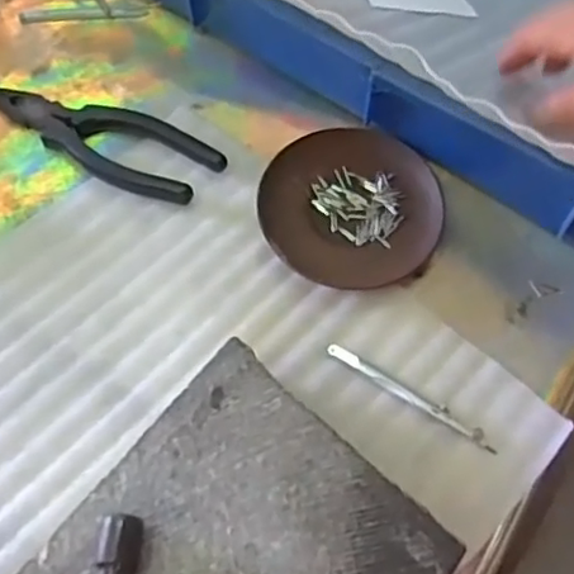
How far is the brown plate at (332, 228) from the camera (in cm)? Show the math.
Edges: (256, 209), (445, 209)
True size ≈ 12.2 cm
Size in the image = 445 - 256 = 189 px
Focal length ≈ 740 px
Depth = focal length × true size / size in the image = 740 × 12.2 / 189 = 47.8 cm
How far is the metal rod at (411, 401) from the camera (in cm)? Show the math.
Edges: (326, 347), (494, 448)
True size ≈ 11.3 cm
Size in the image = √((494 - 326)² + (448 - 347)²) = 196 px
Depth = focal length × true size / size in the image = 740 × 11.3 / 196 = 42.7 cm
